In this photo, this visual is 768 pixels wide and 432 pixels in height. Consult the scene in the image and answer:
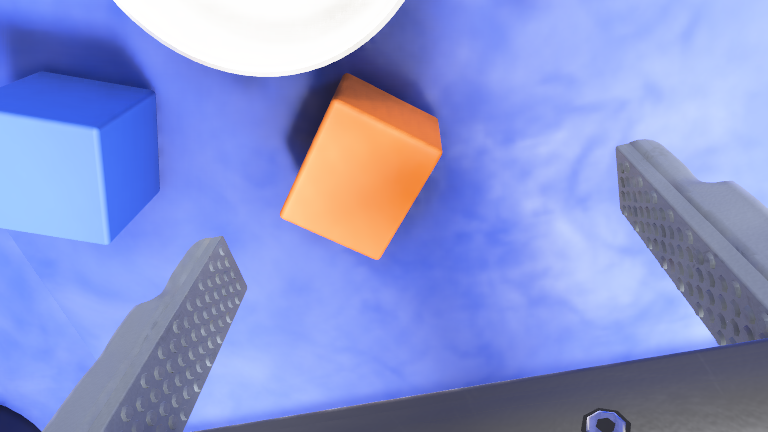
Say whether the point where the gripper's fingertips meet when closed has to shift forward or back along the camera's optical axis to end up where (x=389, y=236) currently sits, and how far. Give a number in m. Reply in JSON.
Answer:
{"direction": "forward", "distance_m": 0.062}

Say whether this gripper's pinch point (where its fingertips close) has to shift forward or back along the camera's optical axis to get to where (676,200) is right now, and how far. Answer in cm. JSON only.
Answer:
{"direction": "back", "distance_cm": 4.3}

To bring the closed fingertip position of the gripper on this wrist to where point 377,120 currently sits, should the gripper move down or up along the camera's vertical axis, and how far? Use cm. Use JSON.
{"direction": "up", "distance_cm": 3.6}

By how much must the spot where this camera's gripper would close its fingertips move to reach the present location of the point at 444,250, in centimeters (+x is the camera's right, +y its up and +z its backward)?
(2.1, -1.5, -11.0)

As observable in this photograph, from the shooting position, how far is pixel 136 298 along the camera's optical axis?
0.286m

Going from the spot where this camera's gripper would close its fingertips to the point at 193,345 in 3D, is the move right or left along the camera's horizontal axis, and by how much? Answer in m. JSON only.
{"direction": "left", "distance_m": 0.055}

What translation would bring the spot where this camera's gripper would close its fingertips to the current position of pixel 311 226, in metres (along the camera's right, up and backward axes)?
(-0.038, -0.002, -0.061)

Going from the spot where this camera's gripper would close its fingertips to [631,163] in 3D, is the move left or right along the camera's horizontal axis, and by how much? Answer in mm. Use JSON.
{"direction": "right", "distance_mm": 51}

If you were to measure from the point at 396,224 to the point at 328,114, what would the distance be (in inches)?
2.00

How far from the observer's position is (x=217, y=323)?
143mm

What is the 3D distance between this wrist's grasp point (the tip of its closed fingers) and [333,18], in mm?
83

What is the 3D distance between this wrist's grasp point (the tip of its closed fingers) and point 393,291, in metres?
0.129

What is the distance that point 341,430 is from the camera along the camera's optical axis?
64 millimetres

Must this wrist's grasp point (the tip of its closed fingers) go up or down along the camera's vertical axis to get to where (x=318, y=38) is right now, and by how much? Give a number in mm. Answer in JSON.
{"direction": "up", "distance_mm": 61}

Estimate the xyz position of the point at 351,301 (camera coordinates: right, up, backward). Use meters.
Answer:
(-0.017, -0.045, -0.280)

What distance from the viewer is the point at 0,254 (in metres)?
0.276

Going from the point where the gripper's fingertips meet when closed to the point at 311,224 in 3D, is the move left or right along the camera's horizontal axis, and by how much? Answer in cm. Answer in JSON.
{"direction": "left", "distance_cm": 3.8}

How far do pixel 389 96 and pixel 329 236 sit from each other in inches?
2.48

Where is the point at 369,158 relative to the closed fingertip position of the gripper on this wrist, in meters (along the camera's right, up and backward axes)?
(-0.014, 0.023, -0.046)

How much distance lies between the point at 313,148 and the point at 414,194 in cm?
4.2
